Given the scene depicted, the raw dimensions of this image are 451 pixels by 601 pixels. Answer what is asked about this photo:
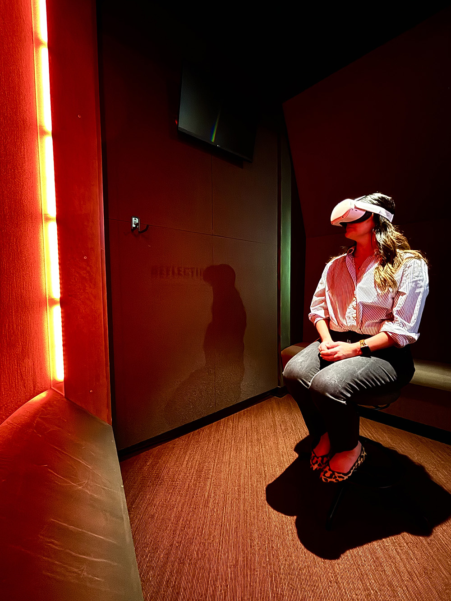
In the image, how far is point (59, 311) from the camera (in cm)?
143

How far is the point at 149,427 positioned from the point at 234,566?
3.55ft

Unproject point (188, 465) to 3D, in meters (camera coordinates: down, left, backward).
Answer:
(1.04, 0.23, -1.75)

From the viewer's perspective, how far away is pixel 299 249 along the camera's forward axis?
315cm

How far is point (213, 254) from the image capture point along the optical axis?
7.82 feet

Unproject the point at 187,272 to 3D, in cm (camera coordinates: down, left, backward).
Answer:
(-22, 30, -221)

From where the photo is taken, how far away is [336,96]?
2.44m

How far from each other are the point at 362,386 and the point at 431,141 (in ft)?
6.86

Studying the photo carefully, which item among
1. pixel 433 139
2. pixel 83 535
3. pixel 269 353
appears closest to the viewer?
pixel 83 535

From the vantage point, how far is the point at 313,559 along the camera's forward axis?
3.67 ft

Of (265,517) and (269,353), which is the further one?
(269,353)

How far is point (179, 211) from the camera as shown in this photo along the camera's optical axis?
2146 millimetres

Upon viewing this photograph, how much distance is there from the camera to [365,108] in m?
2.32

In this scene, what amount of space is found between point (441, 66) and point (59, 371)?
10.3 ft

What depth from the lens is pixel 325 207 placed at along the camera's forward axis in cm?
283

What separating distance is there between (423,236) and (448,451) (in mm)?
1630

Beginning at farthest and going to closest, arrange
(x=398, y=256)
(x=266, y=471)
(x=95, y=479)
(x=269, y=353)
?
1. (x=269, y=353)
2. (x=266, y=471)
3. (x=398, y=256)
4. (x=95, y=479)

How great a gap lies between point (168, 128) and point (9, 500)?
2247 mm

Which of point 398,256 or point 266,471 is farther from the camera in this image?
point 266,471

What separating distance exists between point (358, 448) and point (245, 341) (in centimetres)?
148

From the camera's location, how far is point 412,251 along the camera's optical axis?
1.37 metres

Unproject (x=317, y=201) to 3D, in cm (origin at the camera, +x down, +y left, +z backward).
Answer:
(-102, -95, -287)

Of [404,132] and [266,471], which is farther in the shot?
[404,132]
